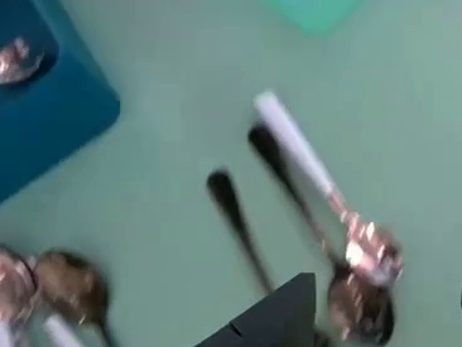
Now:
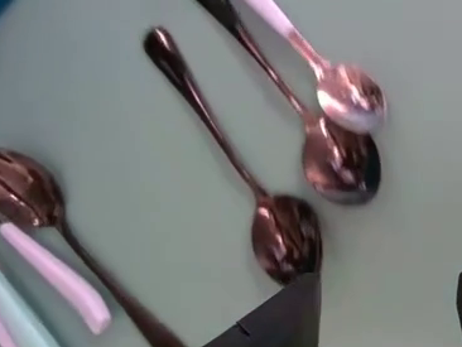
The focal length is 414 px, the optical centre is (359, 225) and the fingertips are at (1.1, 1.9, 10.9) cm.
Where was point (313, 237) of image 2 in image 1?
out of view
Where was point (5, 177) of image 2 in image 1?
[65, 279]
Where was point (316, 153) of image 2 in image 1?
[342, 299]
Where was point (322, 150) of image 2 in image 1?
[347, 296]
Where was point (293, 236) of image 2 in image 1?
out of view
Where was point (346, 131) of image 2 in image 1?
[368, 284]
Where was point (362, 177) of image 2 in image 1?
[380, 329]
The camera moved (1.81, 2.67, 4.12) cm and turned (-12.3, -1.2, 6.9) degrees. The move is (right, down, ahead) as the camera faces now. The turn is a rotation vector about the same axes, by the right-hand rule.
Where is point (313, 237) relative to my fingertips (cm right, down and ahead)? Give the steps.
Match in image 1: out of view, so can't triangulate
Estimated depth ~ 20.2 cm
Right of the camera = (x - centre x) * depth / focal length = (313 - 359) * 20.2 / 414 = -2.2 cm
Down from the camera = (y - centre y) * depth / focal length = (237 - 225) * 20.2 / 414 = 0.6 cm
From the fingertips = (right, down, depth) - fingertips = (-2.2, 0.6, 20.2) - (1.1, 1.9, 10.9) = (-3.3, -1.3, 9.3) cm
Between the fingers? no
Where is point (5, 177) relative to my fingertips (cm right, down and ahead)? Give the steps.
Match in image 1: (65, 279)
Lens distortion: small
Corrected for the turn = (65, 279) rotated by (12.3, 1.2, -6.9) degrees = (85, 223)
Shift in x = 85 - 5 = 80 px
Pixels from centre = 85 - 359 = -274 px
Depth = (focal length * move right - pixels from centre * move ahead) / shift = (414 * 1.81 - (-274) * 4.12) / 80 = (749.34 - (-1128.88)) / 80 = 1878.22 / 80 = 23.5 cm
Right of the camera ~ -20.4 cm
Down from the camera ~ -2.8 cm
From the fingertips = (right, down, depth) - fingertips = (-20.4, -2.8, 23.5) - (1.1, 1.9, 10.9) = (-21.5, -4.7, 12.6) cm
Between the fingers? no
